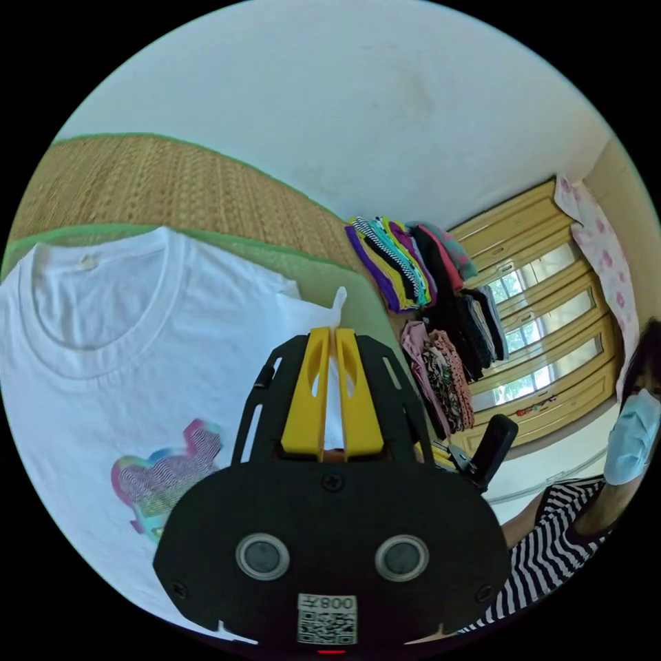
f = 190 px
1. The point at 465,245: more than 200 centimeters from the lens or not? True or false?
False
2. what is distance of the point at 487,222 to the camera
The depth is 90.3 centimeters.
3. The point at 172,418 is how far from the camera?
11.7 centimeters from the camera.
4. Find the distance between the point at 348,216 and the camera.
I'd say 67.6 centimeters.
5. From where this photo was taken, how far away is the point at 202,286?
About 17.9 centimeters from the camera.
6. How far off is the point at 166,383 from whoever took this picture?
Its depth is about 12.4 centimeters.
7. depth of the point at 211,427
Its depth is about 14.0 centimeters.
